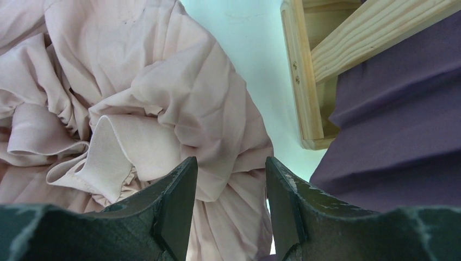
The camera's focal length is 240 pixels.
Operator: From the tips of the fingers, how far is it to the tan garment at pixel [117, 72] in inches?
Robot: roughly 4.2 in
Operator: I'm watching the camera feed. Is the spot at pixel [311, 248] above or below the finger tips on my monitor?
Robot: below
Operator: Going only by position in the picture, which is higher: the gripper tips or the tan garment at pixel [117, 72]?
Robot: the tan garment at pixel [117, 72]
